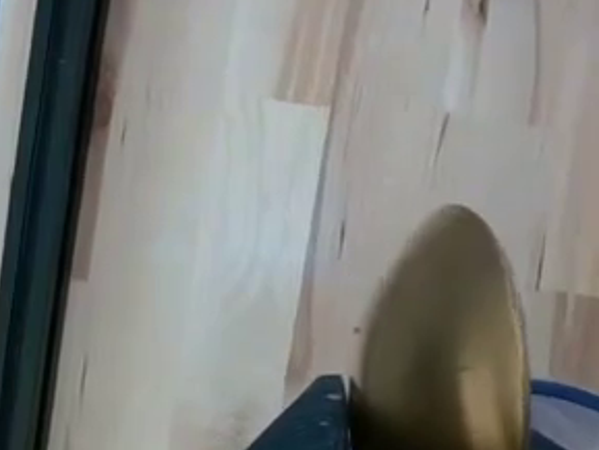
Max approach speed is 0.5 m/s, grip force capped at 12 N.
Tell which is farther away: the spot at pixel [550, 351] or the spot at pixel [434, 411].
the spot at pixel [550, 351]
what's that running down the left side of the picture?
A long dark bar or strip
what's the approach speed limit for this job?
0.5 m/s
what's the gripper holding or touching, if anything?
Seems to be a rounded gold-coloured object
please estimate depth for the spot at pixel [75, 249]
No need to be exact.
27 centimetres
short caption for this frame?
Shiny gold object over a wooden surface
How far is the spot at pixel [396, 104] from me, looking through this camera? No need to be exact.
27 centimetres
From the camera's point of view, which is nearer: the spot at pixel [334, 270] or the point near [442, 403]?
the point near [442, 403]
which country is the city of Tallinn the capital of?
Tallinn is the capital of Estonia.
